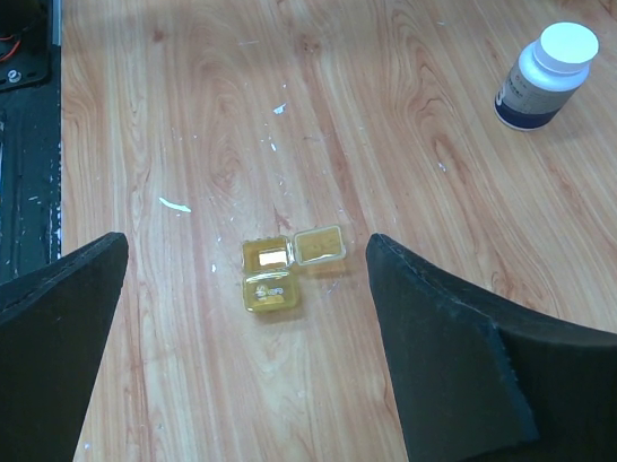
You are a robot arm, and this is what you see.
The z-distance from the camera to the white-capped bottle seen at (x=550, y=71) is thirty-three centimetres.
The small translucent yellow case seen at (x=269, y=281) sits twenty centimetres from the gripper's fingertips.
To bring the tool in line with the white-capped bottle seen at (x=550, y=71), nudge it right.
